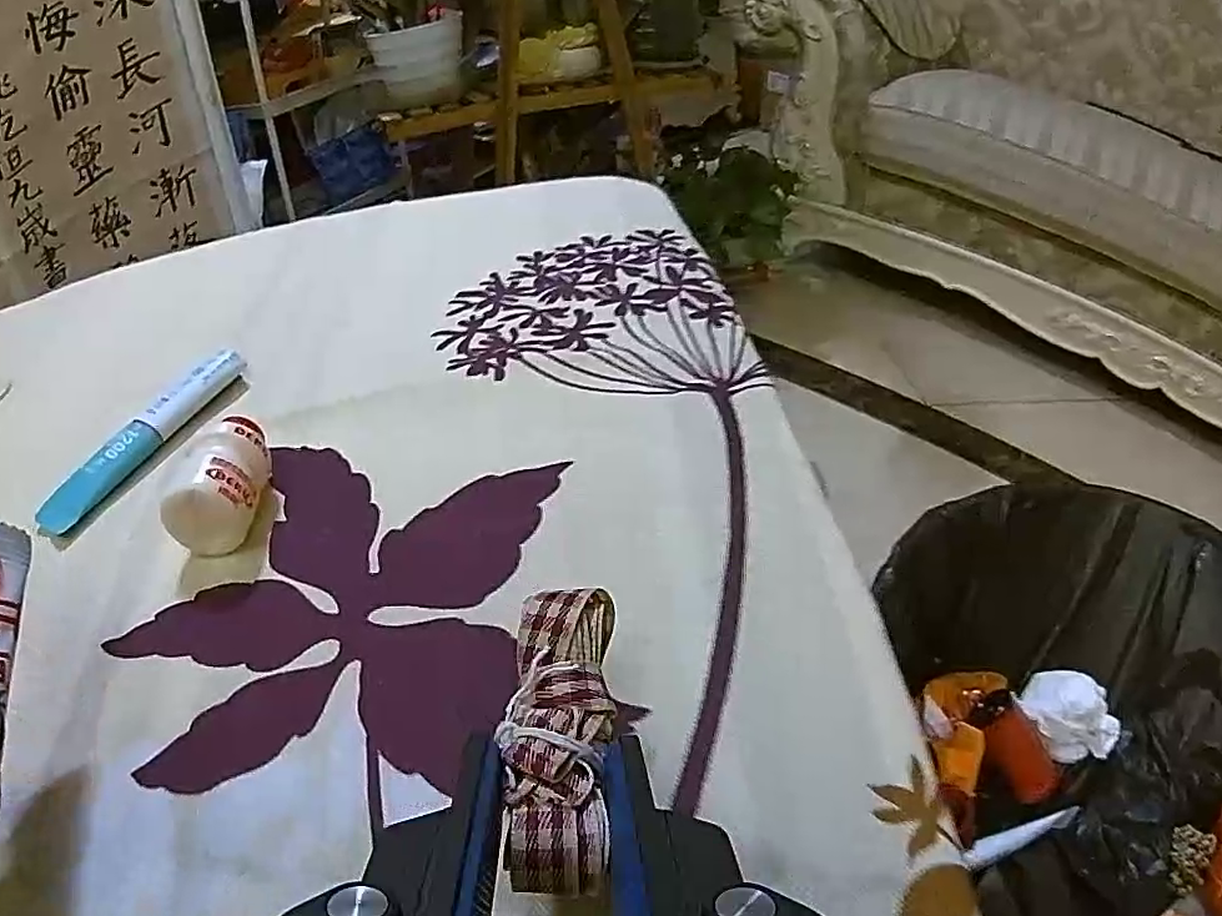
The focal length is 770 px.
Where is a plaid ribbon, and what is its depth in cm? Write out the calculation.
Pixel: (563, 714)
Endpoints: (496, 738), (604, 743)
Apparent size = √((604 - 496)² + (743 - 738)²) = 108 px
Physical size ≈ 1.7 cm
Depth = focal length × physical size / apparent size = 770 × 1.7 / 108 = 12.1 cm
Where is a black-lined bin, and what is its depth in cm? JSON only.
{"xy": [1152, 573], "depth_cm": 28.5}
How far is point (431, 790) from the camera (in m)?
0.15
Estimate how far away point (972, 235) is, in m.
1.20
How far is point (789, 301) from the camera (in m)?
1.45
